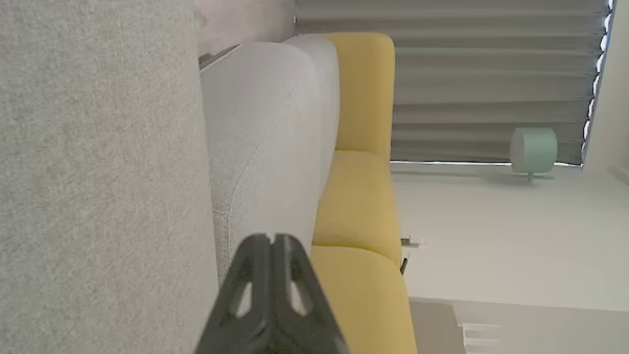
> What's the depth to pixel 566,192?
3.23 m
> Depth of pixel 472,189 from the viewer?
3.23 m
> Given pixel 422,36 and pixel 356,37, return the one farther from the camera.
pixel 422,36
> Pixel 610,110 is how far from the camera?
3.56 m
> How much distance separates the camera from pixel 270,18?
2.59 m
